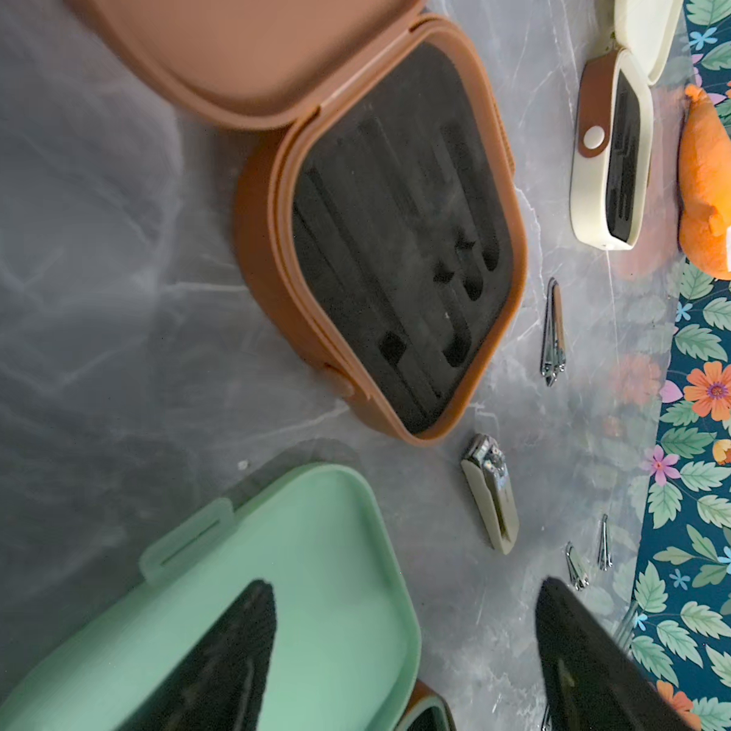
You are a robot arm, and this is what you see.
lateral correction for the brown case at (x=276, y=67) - left
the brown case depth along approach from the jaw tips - 1.8 in
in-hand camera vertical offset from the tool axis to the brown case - up: 4.1 in
